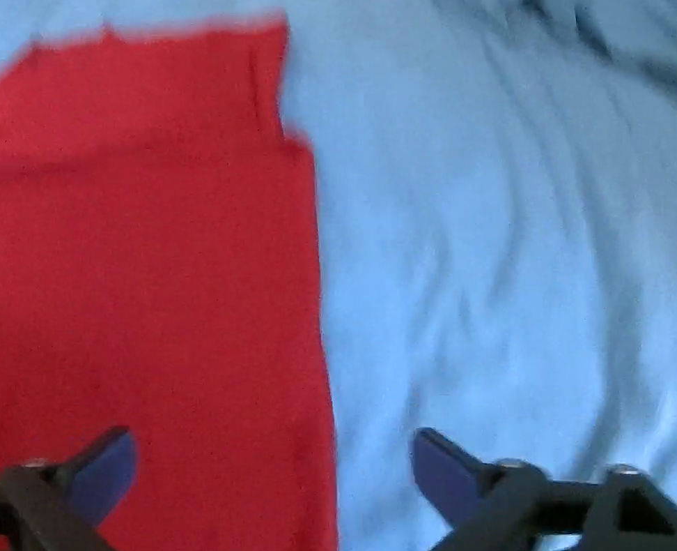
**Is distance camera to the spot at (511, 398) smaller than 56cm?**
yes

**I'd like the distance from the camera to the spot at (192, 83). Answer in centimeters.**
40.8

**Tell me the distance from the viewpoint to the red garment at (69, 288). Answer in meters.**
0.267

